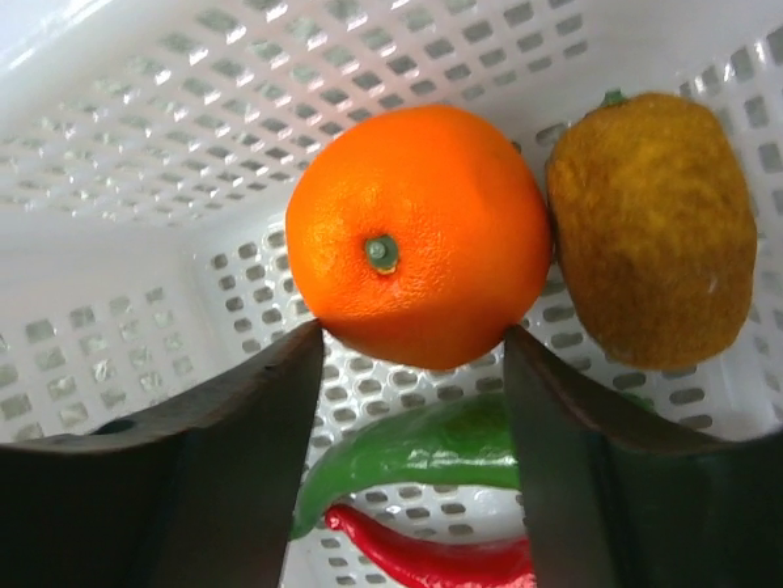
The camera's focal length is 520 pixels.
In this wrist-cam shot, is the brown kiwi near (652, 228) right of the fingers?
yes
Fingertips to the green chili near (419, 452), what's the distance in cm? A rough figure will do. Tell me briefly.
The straight-line distance between the gripper tips and the green chili near (419, 452) is 5 centimetres.
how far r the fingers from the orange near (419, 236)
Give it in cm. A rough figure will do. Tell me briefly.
The straight-line distance between the gripper tips and the orange near (419, 236) is 4 centimetres.
